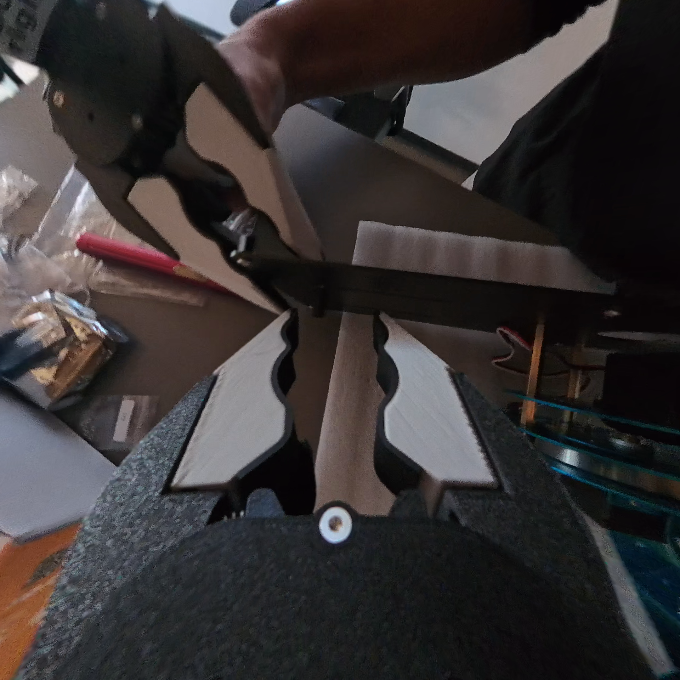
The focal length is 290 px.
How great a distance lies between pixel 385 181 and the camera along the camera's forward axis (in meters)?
0.276

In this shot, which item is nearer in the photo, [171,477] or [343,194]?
[171,477]

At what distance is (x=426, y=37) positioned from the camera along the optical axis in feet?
0.751

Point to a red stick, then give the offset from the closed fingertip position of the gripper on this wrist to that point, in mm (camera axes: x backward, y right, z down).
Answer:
(140, 257), offset (-88, -169, -55)

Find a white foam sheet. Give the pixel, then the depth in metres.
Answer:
(460, 254), 0.252 metres

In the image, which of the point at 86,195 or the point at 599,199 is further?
the point at 86,195

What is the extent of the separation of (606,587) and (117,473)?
9.6cm

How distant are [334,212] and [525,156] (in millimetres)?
230

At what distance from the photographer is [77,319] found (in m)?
0.231

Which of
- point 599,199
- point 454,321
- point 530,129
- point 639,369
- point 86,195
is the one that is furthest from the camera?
point 530,129

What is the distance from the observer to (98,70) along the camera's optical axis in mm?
132

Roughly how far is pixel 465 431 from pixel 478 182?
0.422 meters

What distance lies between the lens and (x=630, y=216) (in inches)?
8.17

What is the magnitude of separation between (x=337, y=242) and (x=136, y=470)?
233 millimetres

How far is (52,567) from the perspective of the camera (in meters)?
0.155

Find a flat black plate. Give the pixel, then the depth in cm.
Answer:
(441, 290), 12.2 cm

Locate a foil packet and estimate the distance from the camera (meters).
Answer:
(62, 349), 0.221 meters

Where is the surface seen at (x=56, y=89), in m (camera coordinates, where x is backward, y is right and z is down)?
(-0.138, -0.137, -0.121)

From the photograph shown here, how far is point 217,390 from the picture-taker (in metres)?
0.086

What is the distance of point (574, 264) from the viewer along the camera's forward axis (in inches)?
9.72

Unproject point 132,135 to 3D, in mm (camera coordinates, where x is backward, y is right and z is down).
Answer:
(-137, -99, -98)
